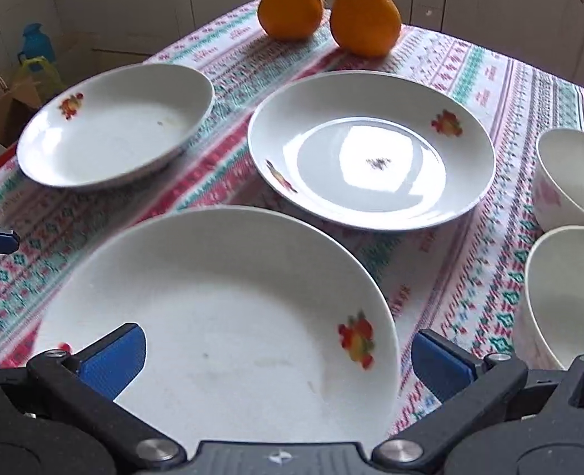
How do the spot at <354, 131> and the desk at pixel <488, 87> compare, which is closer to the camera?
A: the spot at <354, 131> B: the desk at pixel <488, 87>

A

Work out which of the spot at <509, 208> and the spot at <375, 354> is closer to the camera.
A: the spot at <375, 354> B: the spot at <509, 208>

A

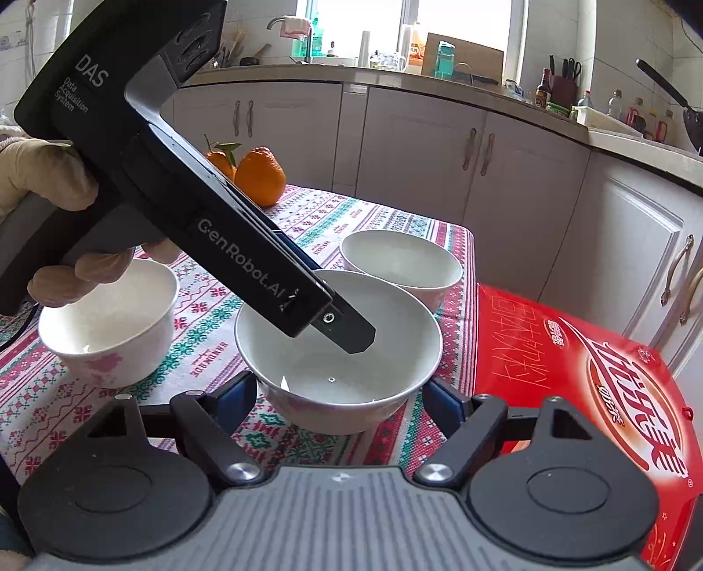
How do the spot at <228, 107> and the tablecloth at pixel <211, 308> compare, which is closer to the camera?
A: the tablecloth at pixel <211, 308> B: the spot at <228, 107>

A

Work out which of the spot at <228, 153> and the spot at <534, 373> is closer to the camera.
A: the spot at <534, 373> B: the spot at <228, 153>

A

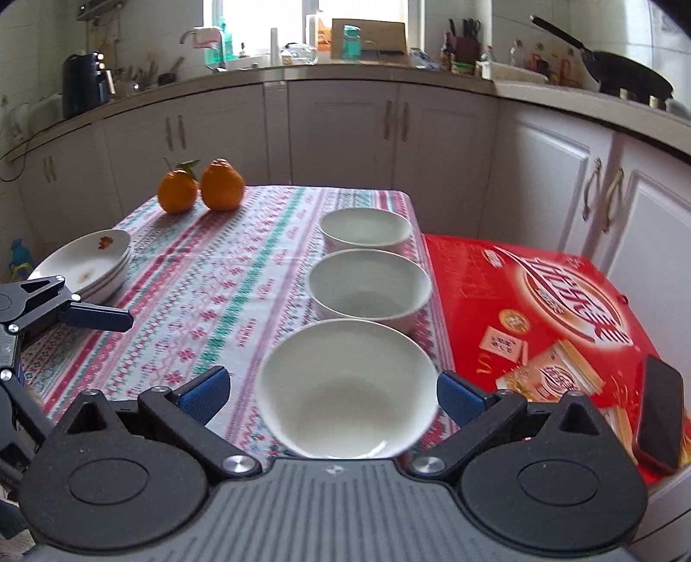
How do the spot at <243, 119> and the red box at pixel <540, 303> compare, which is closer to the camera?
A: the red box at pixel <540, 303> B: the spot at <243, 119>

A

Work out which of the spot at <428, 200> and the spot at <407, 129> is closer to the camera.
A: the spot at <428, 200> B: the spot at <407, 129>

B

